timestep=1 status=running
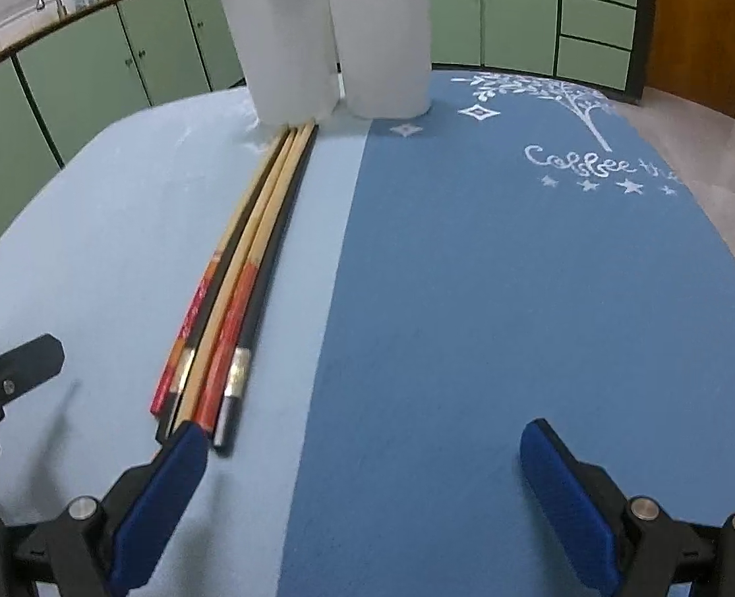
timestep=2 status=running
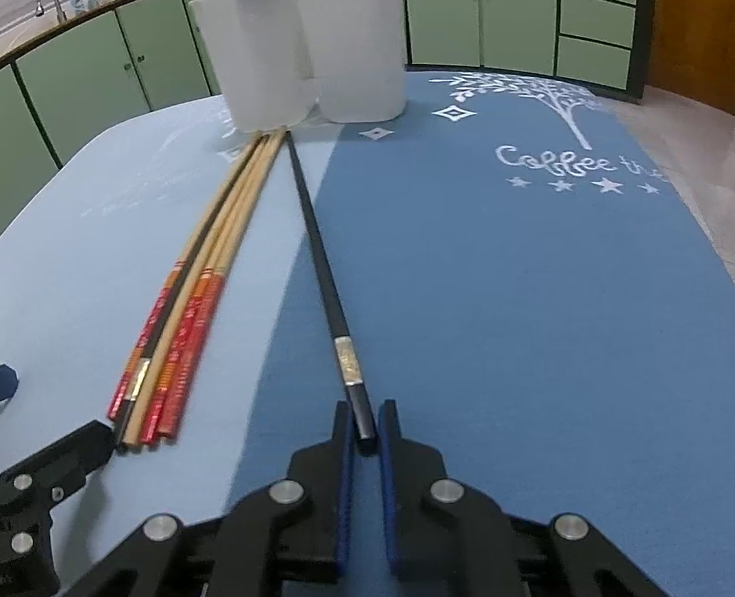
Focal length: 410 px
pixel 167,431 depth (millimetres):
127
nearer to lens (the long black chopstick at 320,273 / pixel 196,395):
pixel 196,395
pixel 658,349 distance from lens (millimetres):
129
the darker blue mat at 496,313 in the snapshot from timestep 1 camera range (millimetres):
154
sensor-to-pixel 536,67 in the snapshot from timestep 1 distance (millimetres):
1622
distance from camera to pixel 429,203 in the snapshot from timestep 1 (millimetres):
206
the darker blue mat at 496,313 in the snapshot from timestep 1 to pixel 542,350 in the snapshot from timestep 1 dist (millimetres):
24
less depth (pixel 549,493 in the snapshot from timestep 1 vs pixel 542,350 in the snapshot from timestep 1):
pixel 549,493 in the snapshot from timestep 1
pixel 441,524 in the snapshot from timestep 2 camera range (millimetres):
71
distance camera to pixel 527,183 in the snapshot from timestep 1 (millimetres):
212
